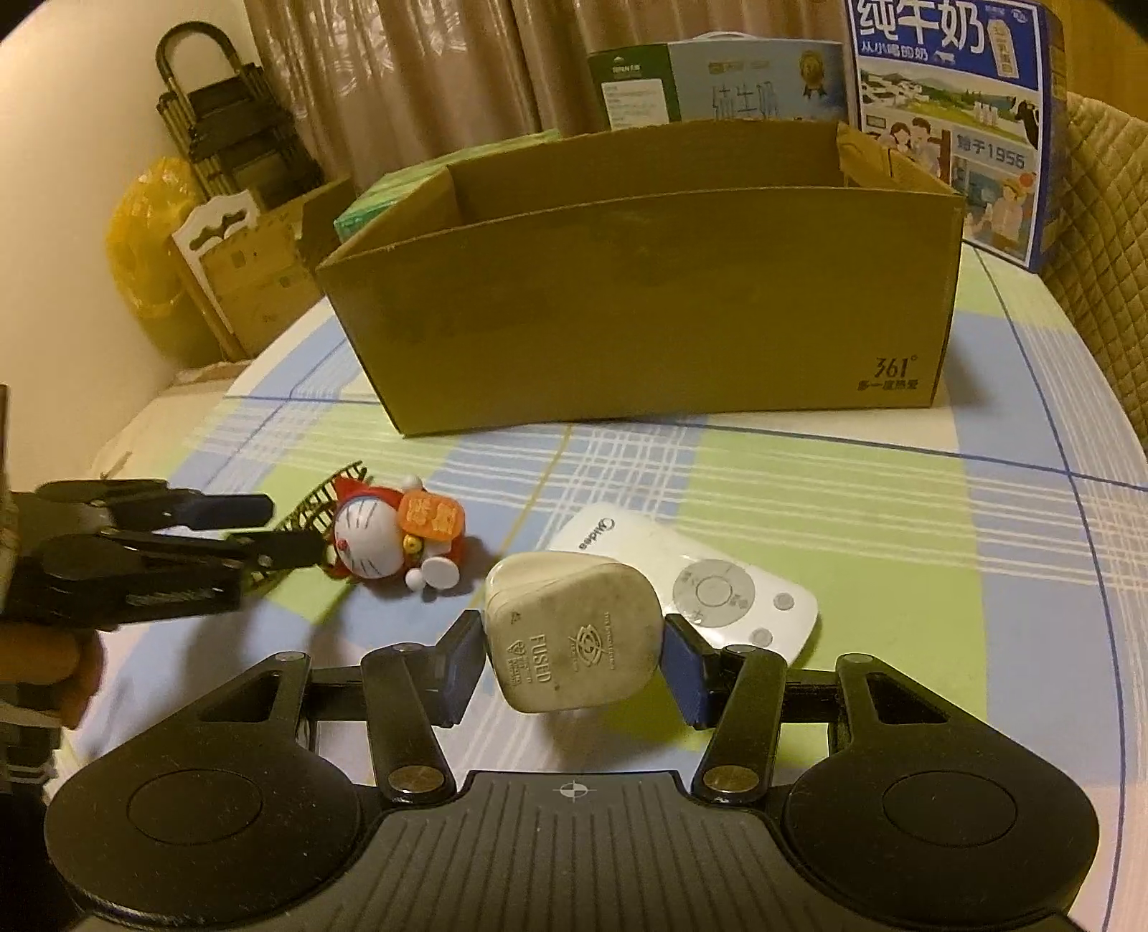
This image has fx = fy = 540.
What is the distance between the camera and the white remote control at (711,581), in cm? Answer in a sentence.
The white remote control at (711,581) sits 20.4 cm from the camera.
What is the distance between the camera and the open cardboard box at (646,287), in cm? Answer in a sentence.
The open cardboard box at (646,287) sits 24.1 cm from the camera.
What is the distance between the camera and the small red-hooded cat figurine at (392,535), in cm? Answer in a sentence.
The small red-hooded cat figurine at (392,535) sits 23.6 cm from the camera.
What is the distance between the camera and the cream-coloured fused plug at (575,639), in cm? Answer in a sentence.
The cream-coloured fused plug at (575,639) sits 12.3 cm from the camera.
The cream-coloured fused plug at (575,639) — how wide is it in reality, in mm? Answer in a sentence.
The width across the cream-coloured fused plug at (575,639) works out to 42 mm.
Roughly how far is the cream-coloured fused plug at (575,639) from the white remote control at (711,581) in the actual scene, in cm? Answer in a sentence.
The estimated distance from the white remote control at (711,581) to the cream-coloured fused plug at (575,639) is 9.8 cm.
